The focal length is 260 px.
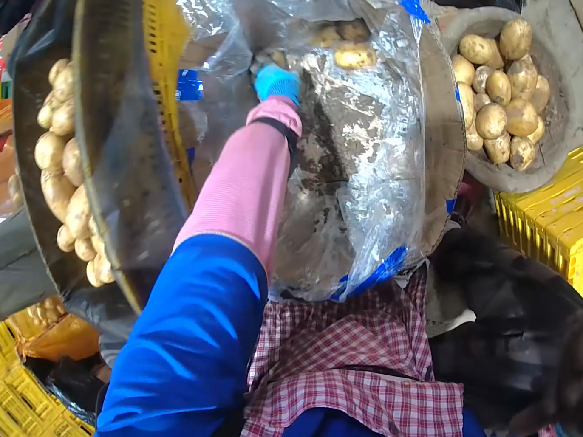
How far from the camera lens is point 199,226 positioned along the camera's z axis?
23.2 centimetres

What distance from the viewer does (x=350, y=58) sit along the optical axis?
421mm

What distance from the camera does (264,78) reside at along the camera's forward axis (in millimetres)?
442

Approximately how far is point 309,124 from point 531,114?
474mm

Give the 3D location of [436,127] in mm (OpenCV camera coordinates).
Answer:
(218, -133, 331)

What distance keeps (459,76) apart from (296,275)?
0.465m

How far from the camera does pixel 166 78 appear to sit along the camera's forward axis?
0.338 metres

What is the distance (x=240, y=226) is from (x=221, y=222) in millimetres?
18

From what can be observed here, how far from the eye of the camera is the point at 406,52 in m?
0.271

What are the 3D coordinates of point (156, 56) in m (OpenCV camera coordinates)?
(-0.220, -0.250, 0.316)

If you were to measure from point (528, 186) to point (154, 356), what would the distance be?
61.9 centimetres

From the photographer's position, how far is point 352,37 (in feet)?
1.306

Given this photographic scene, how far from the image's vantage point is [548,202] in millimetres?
304

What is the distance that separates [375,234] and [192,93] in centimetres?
34.2

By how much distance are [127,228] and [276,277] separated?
227 millimetres

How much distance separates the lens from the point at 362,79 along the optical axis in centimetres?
45.5

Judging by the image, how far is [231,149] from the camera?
0.999 ft

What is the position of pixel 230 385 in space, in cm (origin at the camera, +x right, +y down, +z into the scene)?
(-4.3, 11.6, 15.0)
